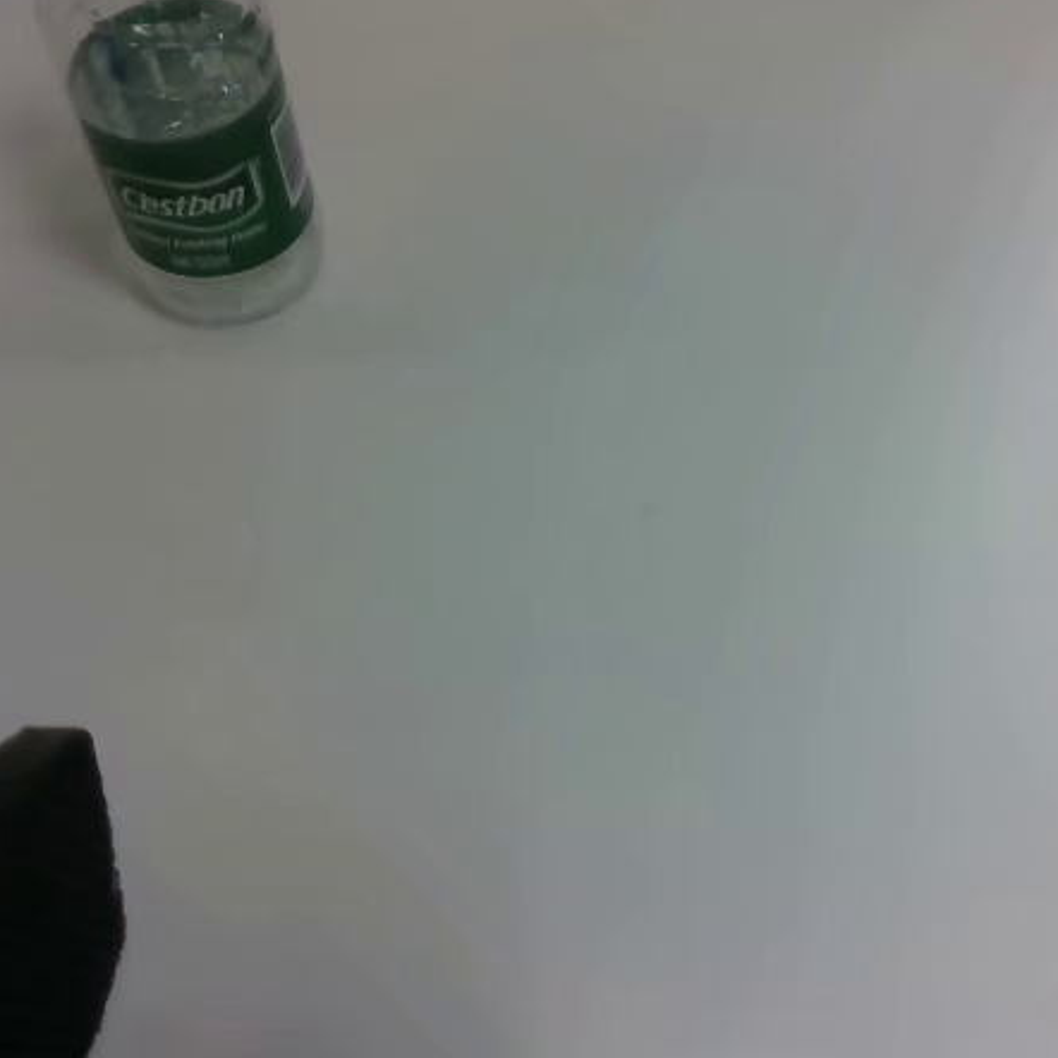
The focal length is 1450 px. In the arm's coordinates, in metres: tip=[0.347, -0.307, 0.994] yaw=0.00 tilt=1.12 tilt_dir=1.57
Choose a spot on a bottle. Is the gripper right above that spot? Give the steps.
Bottle: at (149, 5)
Where the gripper would land: below the picture
Error right in the picture ≈ -0.121 m
Error up in the picture ≈ 0.271 m
Picture right, in the arm's axes = (cos(yaw), sin(yaw)) = (cos(0.00), sin(0.00)) = (1.000, 0.000)
Picture up, in the arm's axes = (-sin(yaw), cos(yaw)) = (0.000, 1.000)
Move = error right × picture right + error up × picture up = -0.121 × (1.000, 0.000) + 0.271 × (0.000, 1.000) = (-0.121, 0.271) m
Goal = tip + move = (0.347, -0.307) + (-0.121, 0.271) = (0.226, -0.036) m
Length of the move = √((-0.121)² + 0.271²) = 0.297 m
Lined up (within 0.02 m)? 0.297 ≥ 0.02, so no
